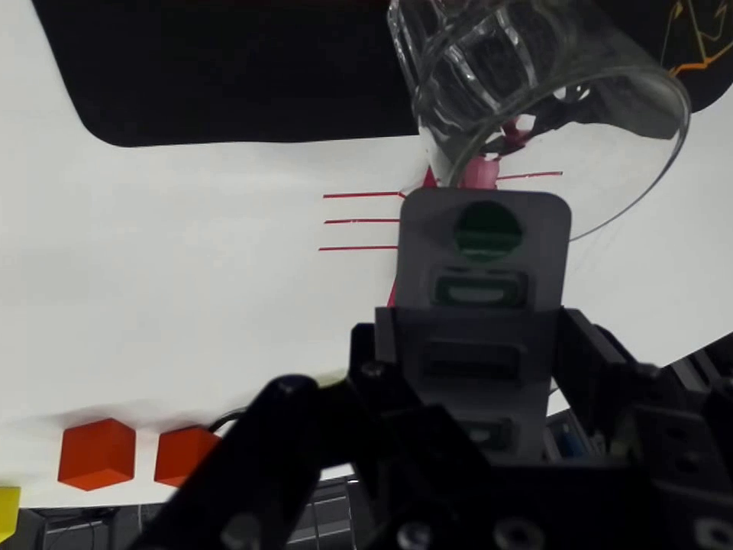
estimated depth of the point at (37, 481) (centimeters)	61.4
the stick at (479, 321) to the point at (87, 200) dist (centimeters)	23.7
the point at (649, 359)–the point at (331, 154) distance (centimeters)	64.1
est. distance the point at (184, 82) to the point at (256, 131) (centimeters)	4.2
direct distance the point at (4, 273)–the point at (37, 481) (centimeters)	41.0
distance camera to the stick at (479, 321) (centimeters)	15.8
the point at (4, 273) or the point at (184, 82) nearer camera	point at (184, 82)
